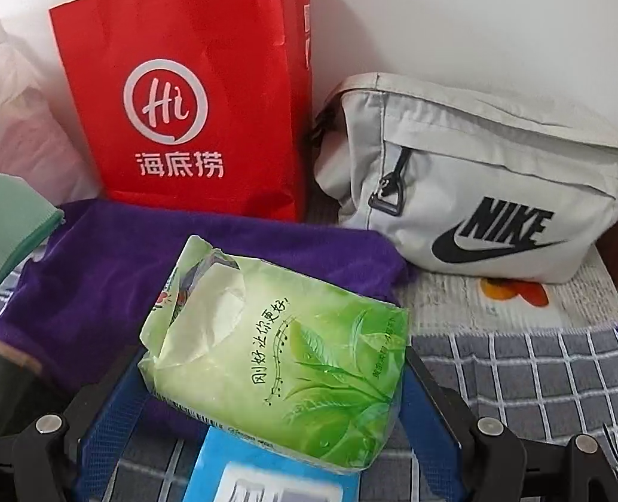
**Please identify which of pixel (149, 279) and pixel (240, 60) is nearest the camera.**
pixel (240, 60)

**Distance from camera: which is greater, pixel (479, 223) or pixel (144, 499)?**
pixel (479, 223)

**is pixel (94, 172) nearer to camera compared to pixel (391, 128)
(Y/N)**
N.

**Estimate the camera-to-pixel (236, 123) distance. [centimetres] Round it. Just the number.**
30

